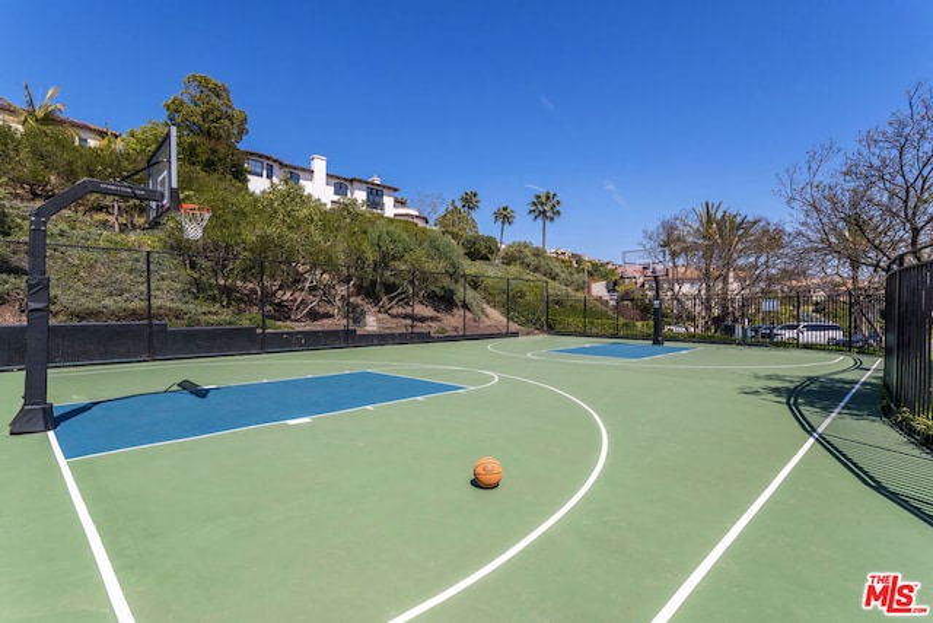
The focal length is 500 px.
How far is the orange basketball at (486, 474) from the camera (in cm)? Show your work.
Endpoints: (488, 456), (488, 489)
True size ≈ 29.8 cm
Size in the image = 489 - 456 = 33 px
Distance = focal length * true size / size in the image = 500 * 29.8 / 33 = 451.5 cm
